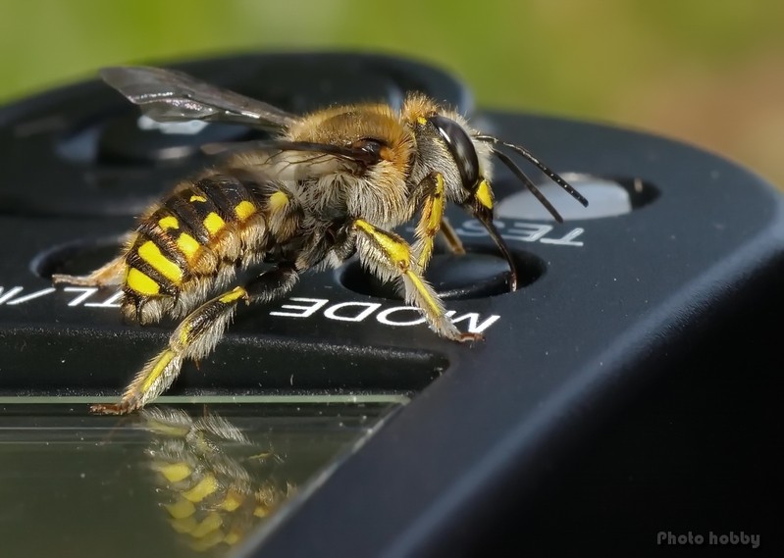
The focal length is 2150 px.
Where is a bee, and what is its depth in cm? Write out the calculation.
Pixel: (296, 212)
Endpoints: (53, 279), (524, 149)
Apparent size = √((524 − 53)² + (279 − 149)²) = 489 px
Real size ≈ 1.6 cm
Depth = focal length × real size ÷ apparent size = 2150 × 1.6 ÷ 489 = 7.0 cm
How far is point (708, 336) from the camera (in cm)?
6.0
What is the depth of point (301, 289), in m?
0.064
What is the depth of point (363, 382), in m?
0.058
